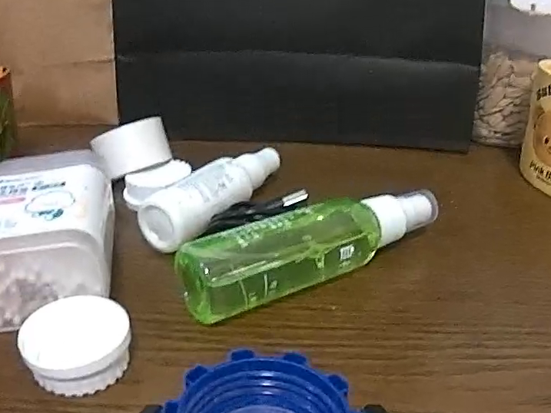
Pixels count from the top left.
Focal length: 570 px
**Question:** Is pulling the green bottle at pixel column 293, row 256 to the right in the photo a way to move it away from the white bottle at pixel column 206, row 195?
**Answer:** yes

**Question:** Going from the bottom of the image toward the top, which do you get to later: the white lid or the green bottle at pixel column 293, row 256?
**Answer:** the green bottle

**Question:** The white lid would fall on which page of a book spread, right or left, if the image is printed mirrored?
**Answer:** right

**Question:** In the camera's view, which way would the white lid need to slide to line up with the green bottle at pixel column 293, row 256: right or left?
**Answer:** right

